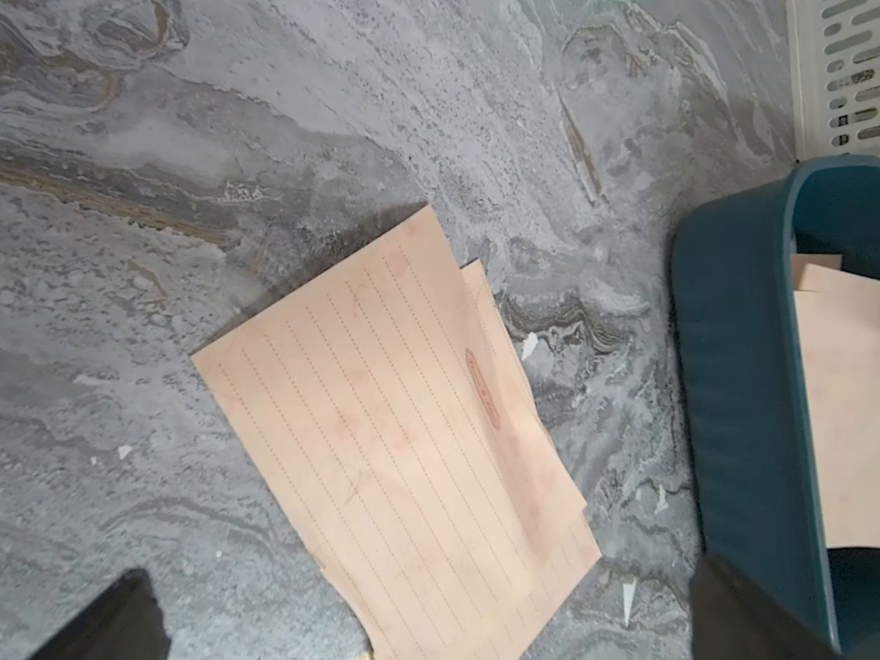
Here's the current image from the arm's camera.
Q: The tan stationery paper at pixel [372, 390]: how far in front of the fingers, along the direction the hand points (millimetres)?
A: 95
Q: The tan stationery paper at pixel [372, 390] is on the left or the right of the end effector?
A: left
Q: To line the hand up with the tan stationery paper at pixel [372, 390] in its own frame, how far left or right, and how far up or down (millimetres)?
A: 20 left, 35 down
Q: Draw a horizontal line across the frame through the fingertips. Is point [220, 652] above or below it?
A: below
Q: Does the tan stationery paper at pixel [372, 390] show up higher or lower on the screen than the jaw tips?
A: higher
